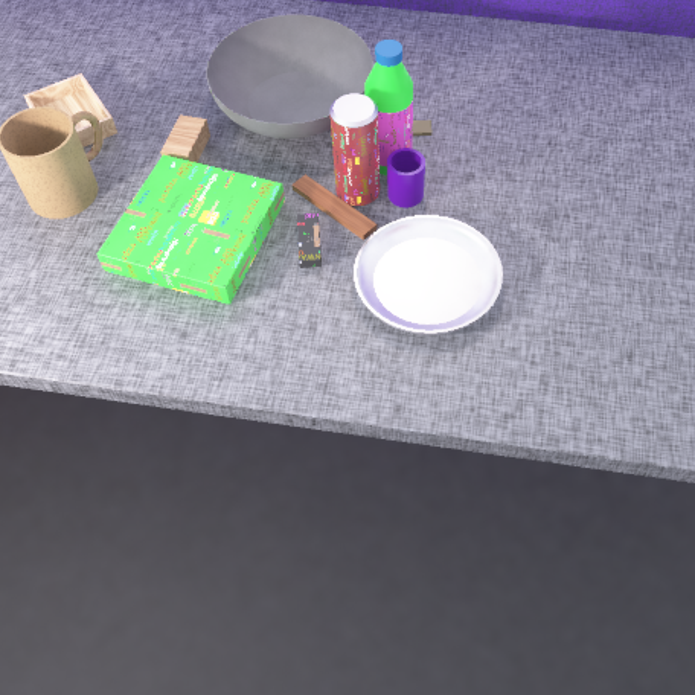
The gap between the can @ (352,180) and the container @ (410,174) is 0.9 cm.
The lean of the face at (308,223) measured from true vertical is 90 deg.
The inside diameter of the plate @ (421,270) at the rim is 16.0 cm.
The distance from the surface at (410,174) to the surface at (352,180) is 6.7 cm.
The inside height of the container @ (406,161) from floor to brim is 4.9 cm.
